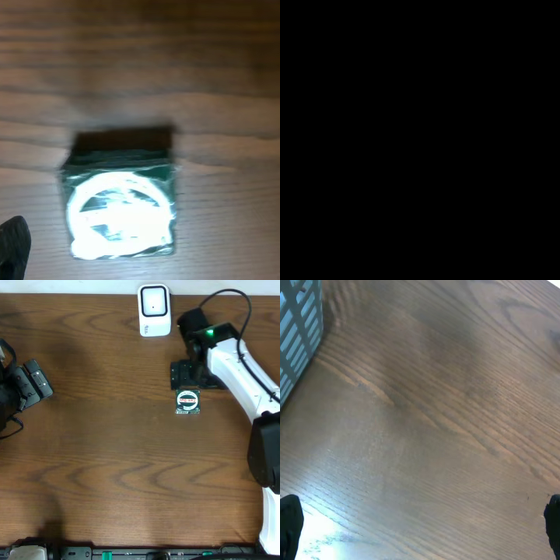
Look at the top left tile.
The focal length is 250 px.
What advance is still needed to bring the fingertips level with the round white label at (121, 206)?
38 millimetres

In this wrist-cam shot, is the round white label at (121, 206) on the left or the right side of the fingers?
left

